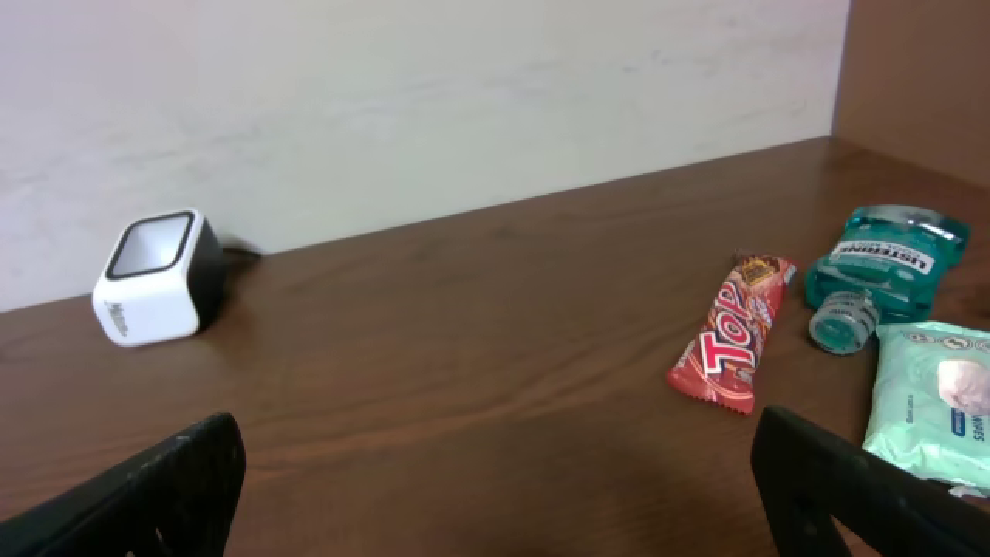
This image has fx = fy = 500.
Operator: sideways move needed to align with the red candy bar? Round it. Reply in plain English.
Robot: Measured sideways from the fingers, the position of the red candy bar is 16 cm to the right.
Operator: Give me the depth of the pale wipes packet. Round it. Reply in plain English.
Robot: In camera coordinates, the pale wipes packet has a depth of 25 cm.
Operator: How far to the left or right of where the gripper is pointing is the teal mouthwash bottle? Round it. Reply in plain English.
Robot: The TCP must translate sideways to align with the teal mouthwash bottle, by 26 cm to the right.
